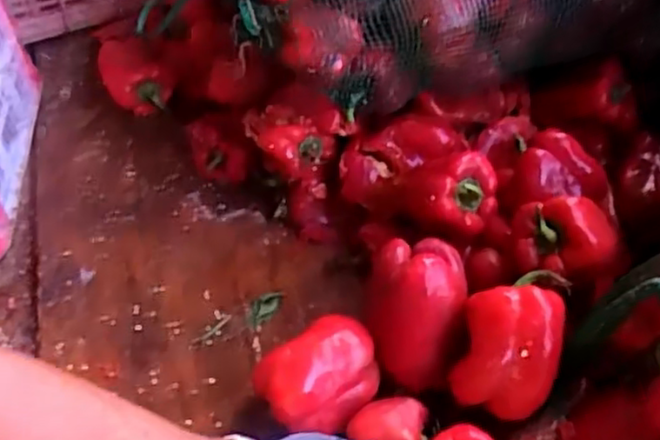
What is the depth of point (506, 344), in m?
0.542
